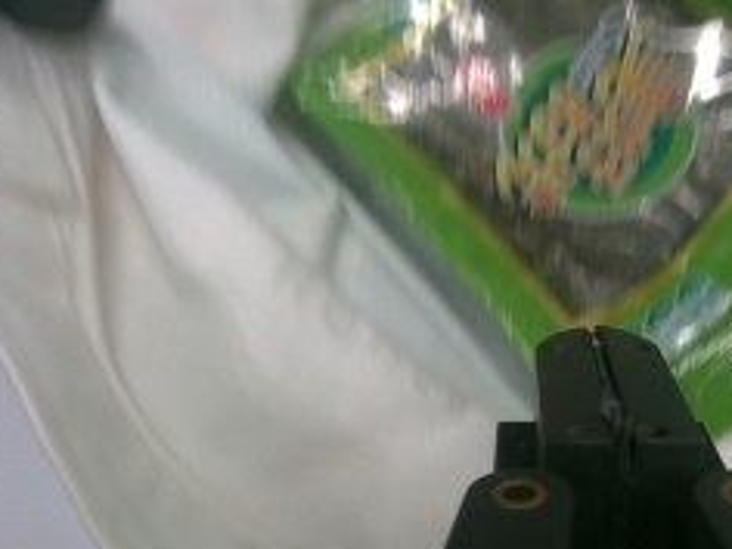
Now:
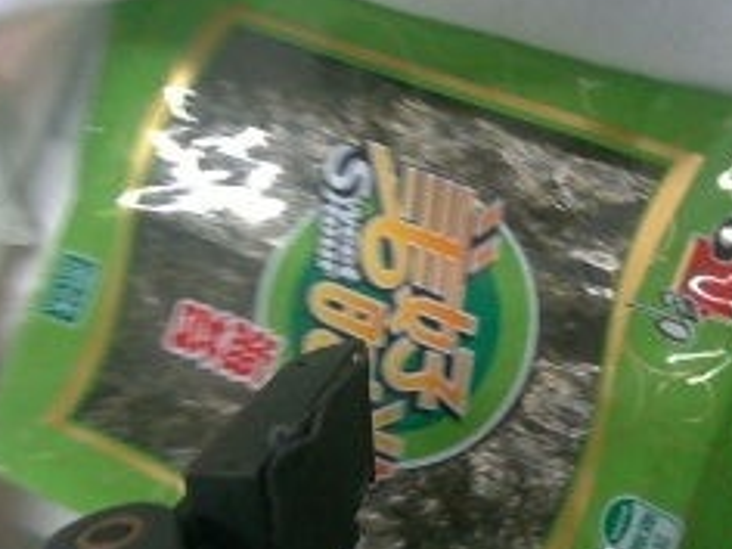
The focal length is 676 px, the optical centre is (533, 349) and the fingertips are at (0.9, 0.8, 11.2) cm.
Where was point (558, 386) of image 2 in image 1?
[687, 204]
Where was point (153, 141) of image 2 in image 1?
out of view
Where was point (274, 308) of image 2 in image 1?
[524, 85]
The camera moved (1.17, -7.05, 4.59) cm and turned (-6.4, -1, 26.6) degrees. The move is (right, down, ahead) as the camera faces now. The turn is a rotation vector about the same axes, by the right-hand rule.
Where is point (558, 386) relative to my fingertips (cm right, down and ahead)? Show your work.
In image 1: (687, 204)
Lens distortion: small
Without the rotation = (687, 204) rotated by (6.4, 1, -26.6) degrees = (603, 65)
Disparity in y = 65 - 386 = -321 px
Pixels from centre = 65 - 349 = -284 px
Depth = (focal length * move down - pixels from centre * move ahead) / disparity = (676 * (-7.05) - (-284) * 4.59) / (-321) = (-4765.8 - (-1303.56)) / (-321) = -3462.24 / (-321) = 10.8 cm
Right of the camera = (x - centre x) * depth / focal length = (558 - 533) * 10.8 / 676 = 0.4 cm
Down from the camera = (y - centre y) * depth / focal length = (386 - 349) * 10.8 / 676 = 0.6 cm
From the fingertips = (right, down, depth) - fingertips = (0.4, 0.6, 10.8) - (0.9, 0.8, 11.2) = (-0.5, -0.2, -0.4) cm
Between the fingers? yes
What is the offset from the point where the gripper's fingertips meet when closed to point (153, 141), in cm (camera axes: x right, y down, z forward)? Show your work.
In image 1: out of view, so can't triangulate
Depth ~ 12.2 cm
Right of the camera = (x - centre x) * depth / focal length = (153 - 533) * 12.2 / 676 = -6.9 cm
Down from the camera = (y - centre y) * depth / focal length = (141 - 349) * 12.2 / 676 = -3.8 cm
From the fingertips = (right, down, depth) - fingertips = (-6.9, -3.8, 12.2) - (0.9, 0.8, 11.2) = (-7.8, -4.6, 1.0) cm
Between the fingers? no
